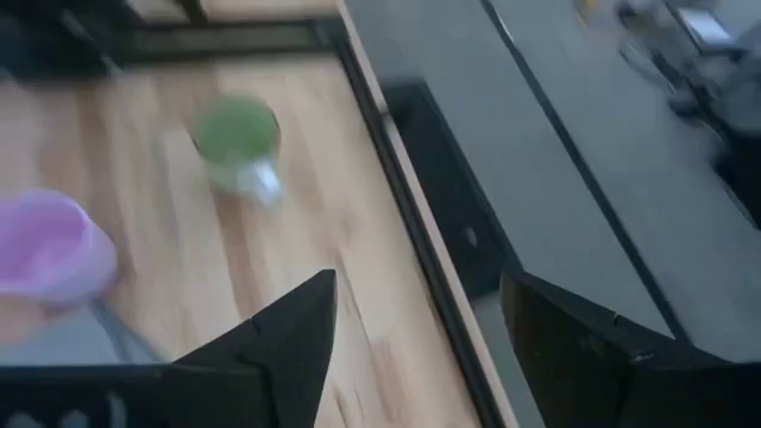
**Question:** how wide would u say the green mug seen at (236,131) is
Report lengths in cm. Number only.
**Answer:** 7.5

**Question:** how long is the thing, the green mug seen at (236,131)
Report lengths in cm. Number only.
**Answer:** 10.8

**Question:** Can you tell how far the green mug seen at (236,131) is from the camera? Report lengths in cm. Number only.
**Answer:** 40.2

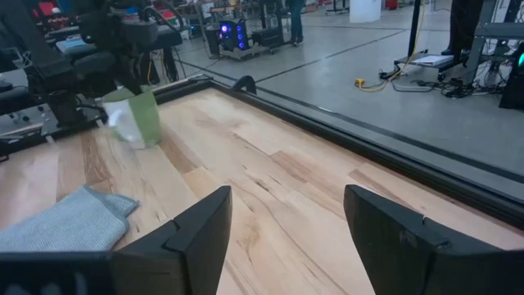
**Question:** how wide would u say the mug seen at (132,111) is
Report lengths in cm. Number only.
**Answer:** 9.4

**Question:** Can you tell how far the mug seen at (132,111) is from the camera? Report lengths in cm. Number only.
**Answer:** 47.3

